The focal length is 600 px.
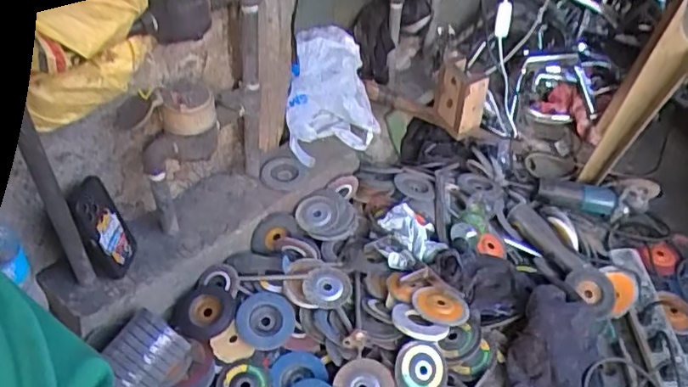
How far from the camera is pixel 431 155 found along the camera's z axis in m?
1.41

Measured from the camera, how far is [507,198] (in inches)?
54.47

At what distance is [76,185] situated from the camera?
36.42 inches

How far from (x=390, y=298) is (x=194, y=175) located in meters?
0.44

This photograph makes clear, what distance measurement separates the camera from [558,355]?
955 mm

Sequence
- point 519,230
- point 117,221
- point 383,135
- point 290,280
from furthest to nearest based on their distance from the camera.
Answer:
point 383,135, point 519,230, point 290,280, point 117,221

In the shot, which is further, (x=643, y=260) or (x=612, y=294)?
(x=643, y=260)

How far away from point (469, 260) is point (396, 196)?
0.23 m

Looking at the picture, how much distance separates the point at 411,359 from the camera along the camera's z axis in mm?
992

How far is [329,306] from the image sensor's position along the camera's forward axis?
1054 millimetres

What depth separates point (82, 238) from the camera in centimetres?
91.6

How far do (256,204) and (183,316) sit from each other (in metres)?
0.25

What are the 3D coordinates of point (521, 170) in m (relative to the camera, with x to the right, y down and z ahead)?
(0.445, -0.058, 1.508)

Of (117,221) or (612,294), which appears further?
(612,294)

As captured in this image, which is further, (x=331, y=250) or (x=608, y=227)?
(x=608, y=227)

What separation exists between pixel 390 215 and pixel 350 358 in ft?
1.06

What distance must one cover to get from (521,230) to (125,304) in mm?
804

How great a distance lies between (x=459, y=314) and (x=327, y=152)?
1.479ft

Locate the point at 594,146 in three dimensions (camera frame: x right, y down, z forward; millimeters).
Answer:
(667, -125, 1601)

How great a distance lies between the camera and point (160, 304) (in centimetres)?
102.9

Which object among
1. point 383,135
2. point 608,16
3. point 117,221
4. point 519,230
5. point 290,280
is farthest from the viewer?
point 608,16

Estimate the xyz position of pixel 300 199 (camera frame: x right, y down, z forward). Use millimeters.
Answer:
(-85, 12, 1174)

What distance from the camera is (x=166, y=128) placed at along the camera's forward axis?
946 millimetres
